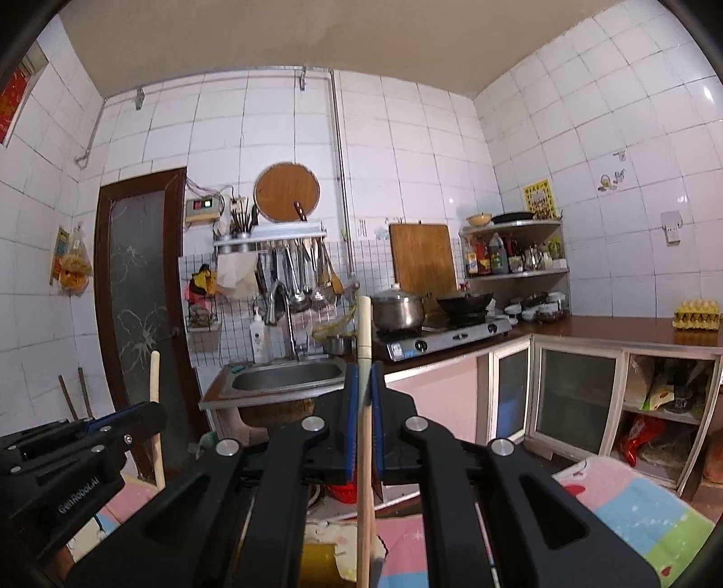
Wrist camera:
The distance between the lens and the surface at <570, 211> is 1.40 metres.
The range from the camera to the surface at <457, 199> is 1.84 metres.
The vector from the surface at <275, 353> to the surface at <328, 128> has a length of 1.39 metres.
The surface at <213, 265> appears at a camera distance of 1.24 metres.
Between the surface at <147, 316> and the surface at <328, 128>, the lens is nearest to the surface at <147, 316>.
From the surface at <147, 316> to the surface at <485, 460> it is 1.67 metres.
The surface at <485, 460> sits 0.06 metres from the camera.
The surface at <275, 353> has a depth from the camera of 1.39 metres.
